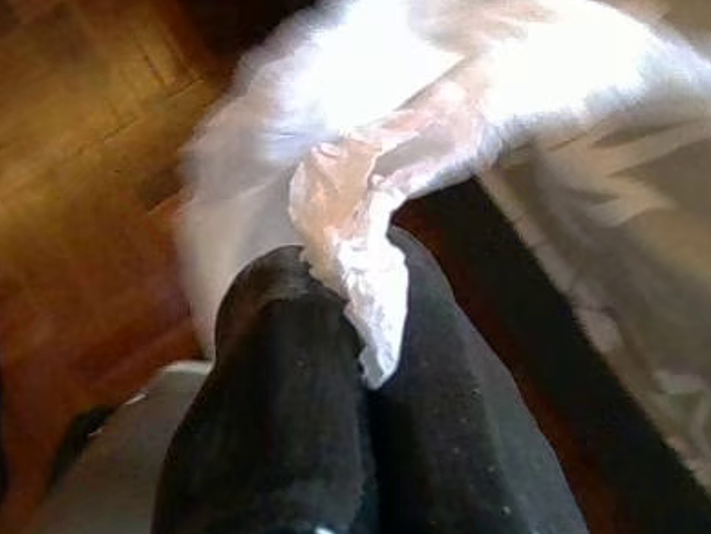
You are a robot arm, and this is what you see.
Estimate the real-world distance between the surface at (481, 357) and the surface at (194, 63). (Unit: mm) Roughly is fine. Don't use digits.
six hundred forty-seven millimetres
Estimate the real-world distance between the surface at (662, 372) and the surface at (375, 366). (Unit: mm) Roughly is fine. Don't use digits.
four hundred thirty millimetres
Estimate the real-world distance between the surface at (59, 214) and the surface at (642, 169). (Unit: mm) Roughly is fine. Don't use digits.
five hundred five millimetres
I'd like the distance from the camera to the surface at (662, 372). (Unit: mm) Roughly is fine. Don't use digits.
four hundred fifty-three millimetres
